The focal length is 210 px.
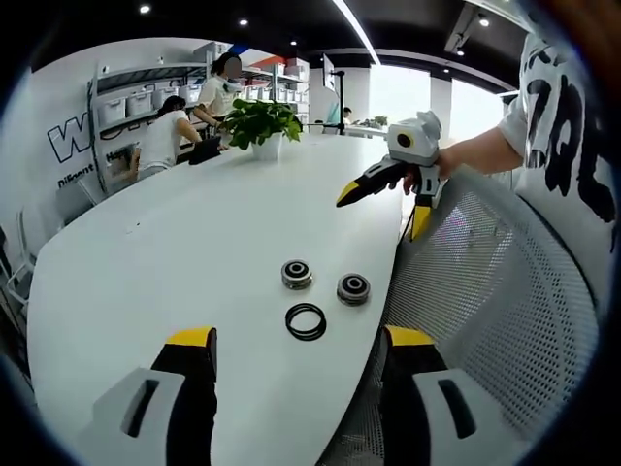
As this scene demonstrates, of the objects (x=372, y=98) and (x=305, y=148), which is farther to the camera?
(x=372, y=98)

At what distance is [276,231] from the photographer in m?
0.388

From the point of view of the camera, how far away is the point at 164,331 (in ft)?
0.649

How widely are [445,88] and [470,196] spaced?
17.741 ft

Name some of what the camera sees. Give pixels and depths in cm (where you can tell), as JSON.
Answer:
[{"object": "wheels", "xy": [297, 273], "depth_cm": 26.9}, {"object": "rings", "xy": [305, 322]}]

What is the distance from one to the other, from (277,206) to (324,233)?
0.154 meters

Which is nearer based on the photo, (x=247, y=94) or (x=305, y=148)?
(x=305, y=148)

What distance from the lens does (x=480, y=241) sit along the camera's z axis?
17.6 cm

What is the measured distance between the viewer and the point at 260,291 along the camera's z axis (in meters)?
0.267

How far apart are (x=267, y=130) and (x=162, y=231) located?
0.590m

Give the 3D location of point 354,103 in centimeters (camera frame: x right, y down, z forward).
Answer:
(110.7, -312.2, 402.0)

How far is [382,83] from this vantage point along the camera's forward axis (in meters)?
3.628

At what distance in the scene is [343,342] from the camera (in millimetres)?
204

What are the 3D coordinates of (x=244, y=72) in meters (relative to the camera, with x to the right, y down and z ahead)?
(-1.012, -2.615, 2.393)

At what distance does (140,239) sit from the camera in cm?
37.1

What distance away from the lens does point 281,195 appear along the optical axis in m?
0.533

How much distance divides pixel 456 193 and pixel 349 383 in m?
0.295
